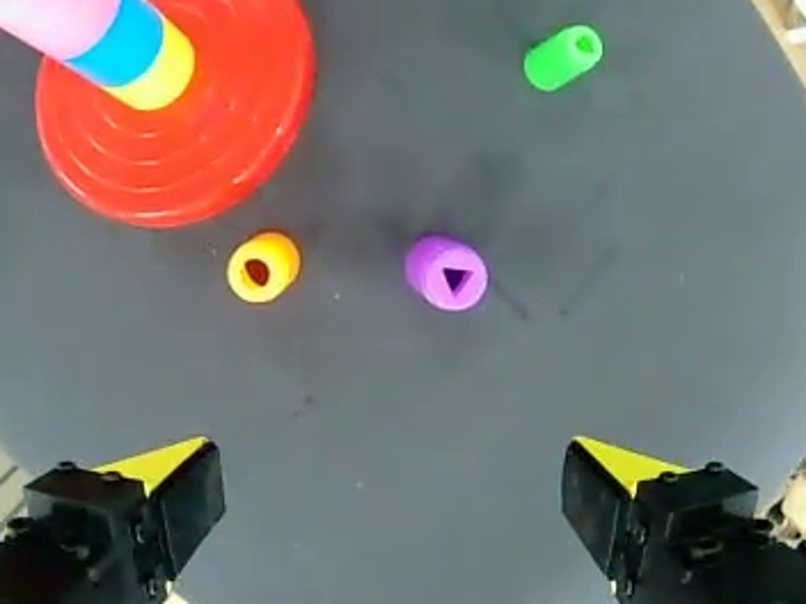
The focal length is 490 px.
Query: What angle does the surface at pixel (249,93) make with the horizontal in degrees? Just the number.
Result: 4
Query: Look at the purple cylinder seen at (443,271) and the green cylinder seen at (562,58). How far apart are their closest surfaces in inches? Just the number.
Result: 4.3
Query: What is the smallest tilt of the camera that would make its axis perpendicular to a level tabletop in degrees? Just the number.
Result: 13
